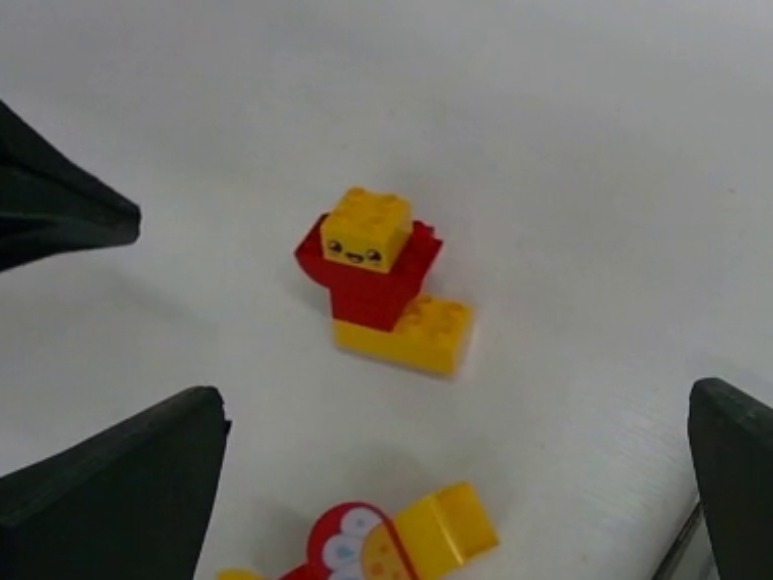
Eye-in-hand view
With respect to the fingers, the yellow brick at [368, 227] is located on the left.
The axial distance from the jaws to the yellow brick at [368, 227] is 0.170 m.
